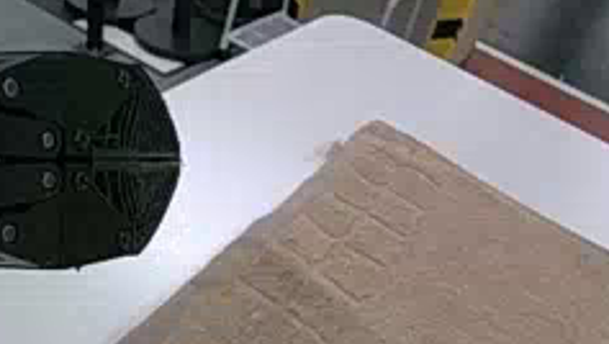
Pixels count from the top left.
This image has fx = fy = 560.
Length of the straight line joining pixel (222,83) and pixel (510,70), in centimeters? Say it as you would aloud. Two hundred sixty-two centimetres.
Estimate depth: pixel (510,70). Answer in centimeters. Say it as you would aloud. Two hundred seventy-four centimetres.
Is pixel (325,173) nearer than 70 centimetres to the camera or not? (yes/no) Yes.
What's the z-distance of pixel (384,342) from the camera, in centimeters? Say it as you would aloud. Twenty-seven centimetres.
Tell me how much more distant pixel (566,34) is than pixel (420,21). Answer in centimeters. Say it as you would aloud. One hundred forty-nine centimetres.
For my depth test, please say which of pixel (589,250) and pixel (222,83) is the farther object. Pixel (222,83).
